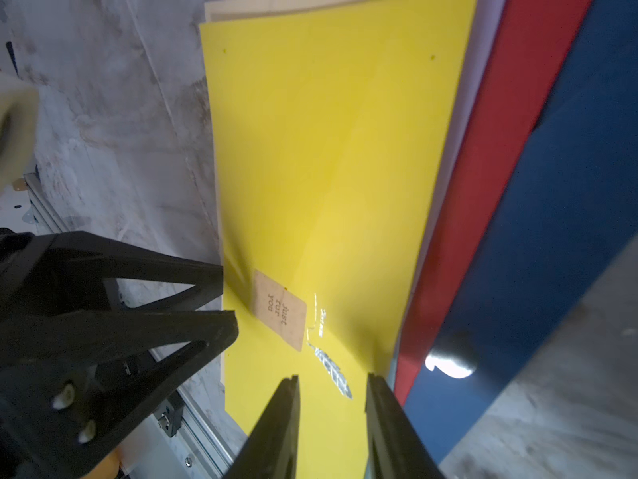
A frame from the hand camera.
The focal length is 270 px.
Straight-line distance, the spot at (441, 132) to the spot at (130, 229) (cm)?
~26.3 cm
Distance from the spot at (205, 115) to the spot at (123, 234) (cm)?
Looks like 17.4 cm.
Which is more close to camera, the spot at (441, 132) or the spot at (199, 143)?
The spot at (441, 132), by the look of it.
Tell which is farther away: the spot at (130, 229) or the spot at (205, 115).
The spot at (130, 229) lies farther out.
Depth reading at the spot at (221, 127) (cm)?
It's 13.0 cm away.
